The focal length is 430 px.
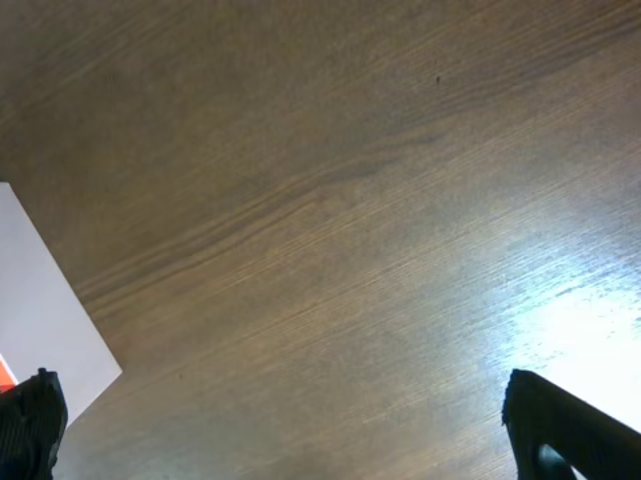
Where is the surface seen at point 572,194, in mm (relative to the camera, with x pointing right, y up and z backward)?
(189, 35, -347)

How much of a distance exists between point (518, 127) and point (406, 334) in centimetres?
17.9

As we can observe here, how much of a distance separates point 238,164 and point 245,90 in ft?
0.189

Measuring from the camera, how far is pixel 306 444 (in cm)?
36.5

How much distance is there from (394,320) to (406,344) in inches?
0.87

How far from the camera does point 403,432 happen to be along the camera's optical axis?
0.366 m

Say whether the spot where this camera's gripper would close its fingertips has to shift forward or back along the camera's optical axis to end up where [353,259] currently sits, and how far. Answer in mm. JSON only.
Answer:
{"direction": "forward", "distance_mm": 254}

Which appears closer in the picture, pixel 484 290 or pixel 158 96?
pixel 158 96

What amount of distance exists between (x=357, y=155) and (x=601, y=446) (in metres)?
0.285

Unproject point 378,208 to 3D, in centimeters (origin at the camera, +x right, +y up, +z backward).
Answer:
(4.4, 2.4, -34.4)

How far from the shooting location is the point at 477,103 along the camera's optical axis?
33.7 cm

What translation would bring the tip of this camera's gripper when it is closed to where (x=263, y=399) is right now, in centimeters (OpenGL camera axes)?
(-3.7, -9.9, -26.5)

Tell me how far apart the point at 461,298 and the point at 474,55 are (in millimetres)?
184

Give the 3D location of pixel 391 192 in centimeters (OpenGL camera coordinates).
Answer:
(5.4, 3.7, -34.3)

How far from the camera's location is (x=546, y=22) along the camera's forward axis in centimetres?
33.2

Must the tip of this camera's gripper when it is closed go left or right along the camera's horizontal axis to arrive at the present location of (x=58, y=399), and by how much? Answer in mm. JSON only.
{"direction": "left", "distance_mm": 47}

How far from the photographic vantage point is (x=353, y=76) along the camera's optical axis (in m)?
0.332

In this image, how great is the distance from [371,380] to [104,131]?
29.6 centimetres

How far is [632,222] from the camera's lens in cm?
35.1

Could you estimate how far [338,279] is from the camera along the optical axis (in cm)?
34.9

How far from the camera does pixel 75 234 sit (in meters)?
0.339

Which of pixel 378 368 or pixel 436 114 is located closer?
pixel 436 114

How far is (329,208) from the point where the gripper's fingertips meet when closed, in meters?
0.256

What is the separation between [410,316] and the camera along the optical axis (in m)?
0.355

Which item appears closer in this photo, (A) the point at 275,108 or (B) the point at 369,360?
(A) the point at 275,108
